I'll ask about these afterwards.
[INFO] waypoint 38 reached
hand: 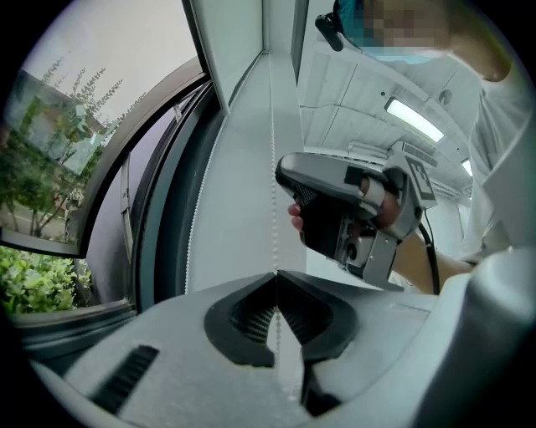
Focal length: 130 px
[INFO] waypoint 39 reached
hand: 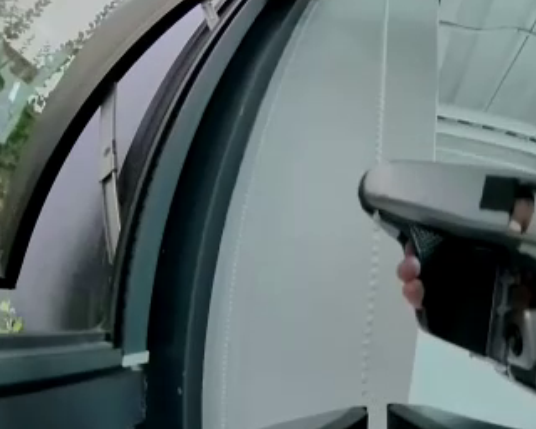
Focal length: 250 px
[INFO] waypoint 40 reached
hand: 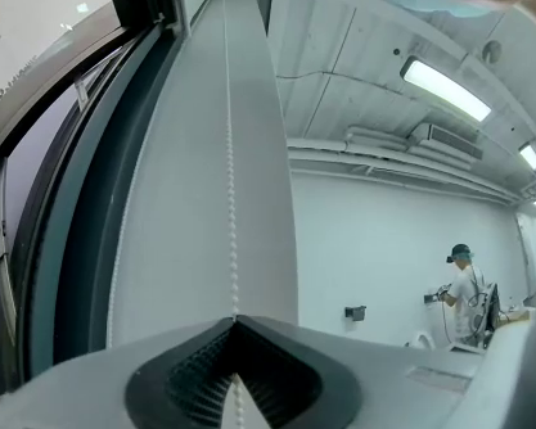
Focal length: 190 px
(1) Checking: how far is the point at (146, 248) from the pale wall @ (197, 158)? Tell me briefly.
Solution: Around 5.7 inches, point to point.
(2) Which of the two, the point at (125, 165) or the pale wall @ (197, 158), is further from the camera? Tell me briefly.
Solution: The pale wall @ (197, 158), by depth.
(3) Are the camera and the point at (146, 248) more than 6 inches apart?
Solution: yes
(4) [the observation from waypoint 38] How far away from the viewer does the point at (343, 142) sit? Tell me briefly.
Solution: Roughly 65.6 inches from the viewpoint.
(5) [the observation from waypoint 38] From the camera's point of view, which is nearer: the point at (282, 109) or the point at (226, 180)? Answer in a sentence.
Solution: The point at (226, 180) is in front.
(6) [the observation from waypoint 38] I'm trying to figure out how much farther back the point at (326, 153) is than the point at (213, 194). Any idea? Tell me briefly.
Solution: 49.4 inches more distance.
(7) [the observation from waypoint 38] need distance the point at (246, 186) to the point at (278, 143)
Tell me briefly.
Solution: Close to 5.4 inches.
